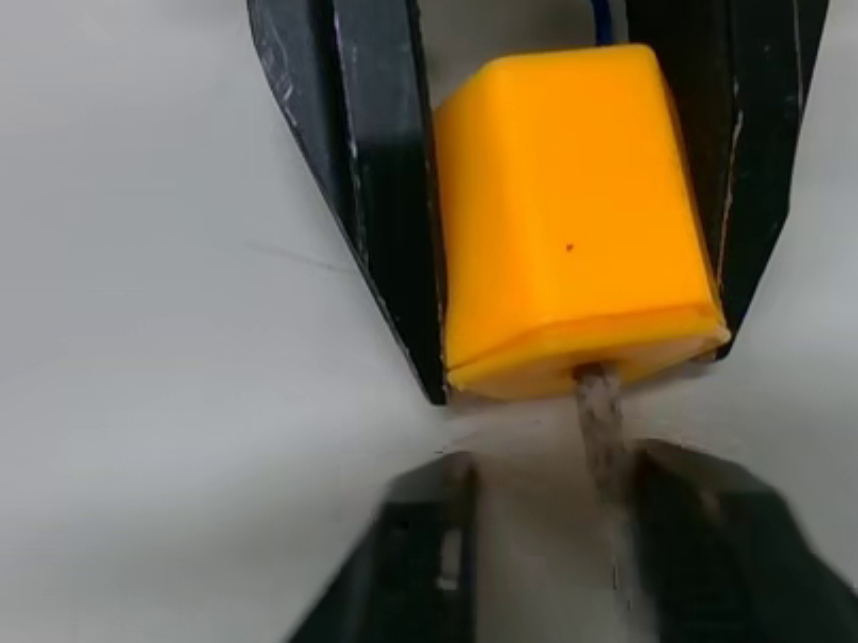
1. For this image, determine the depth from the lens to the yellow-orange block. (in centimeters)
Its depth is about 8.0 centimetres.
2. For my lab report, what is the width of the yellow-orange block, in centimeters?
About 2.5 centimetres across.
